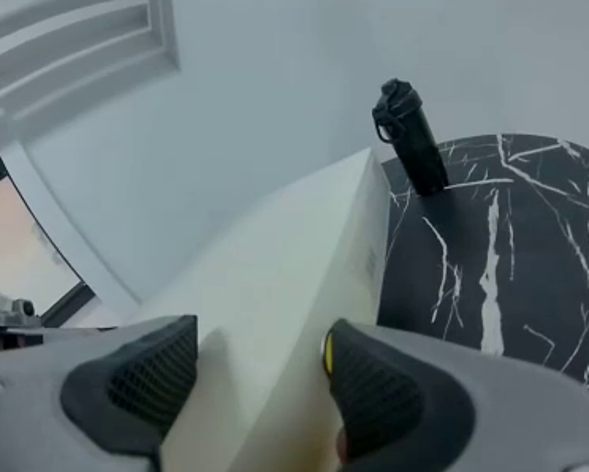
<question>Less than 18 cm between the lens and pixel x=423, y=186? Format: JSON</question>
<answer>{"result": false}</answer>
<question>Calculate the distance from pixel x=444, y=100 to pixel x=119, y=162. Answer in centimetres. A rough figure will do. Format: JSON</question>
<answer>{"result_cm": 138}</answer>
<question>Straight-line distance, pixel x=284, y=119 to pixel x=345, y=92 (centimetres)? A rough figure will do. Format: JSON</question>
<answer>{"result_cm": 34}</answer>
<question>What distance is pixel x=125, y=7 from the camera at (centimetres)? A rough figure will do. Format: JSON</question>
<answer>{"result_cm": 78}</answer>
